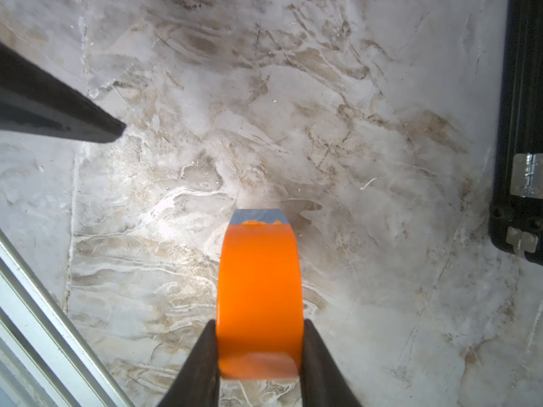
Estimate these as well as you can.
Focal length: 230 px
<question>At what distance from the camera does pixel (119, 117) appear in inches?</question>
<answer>7.4 inches.</answer>
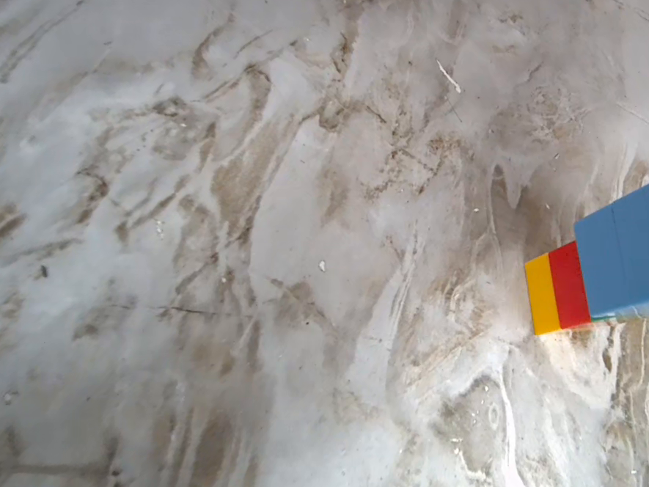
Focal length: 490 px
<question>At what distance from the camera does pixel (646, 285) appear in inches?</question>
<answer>5.0 inches.</answer>
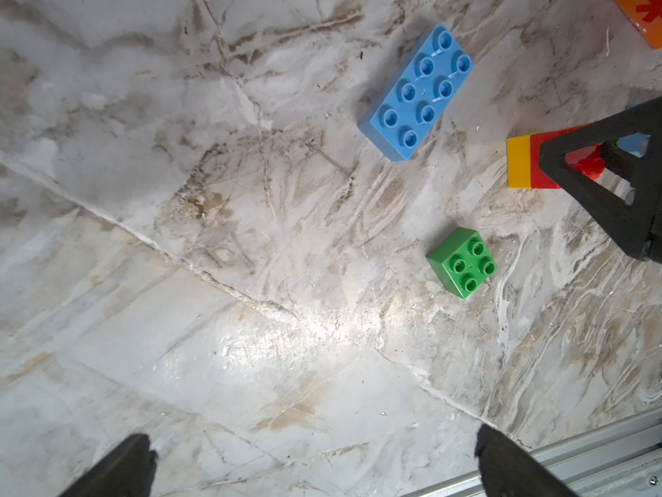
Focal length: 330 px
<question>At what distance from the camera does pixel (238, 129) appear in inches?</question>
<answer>7.3 inches.</answer>
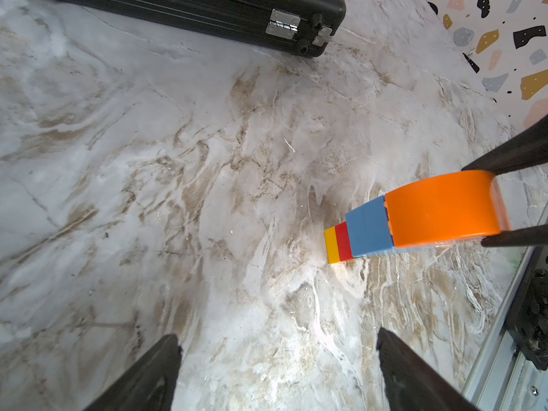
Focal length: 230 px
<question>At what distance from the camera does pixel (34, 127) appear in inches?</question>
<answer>6.9 inches.</answer>
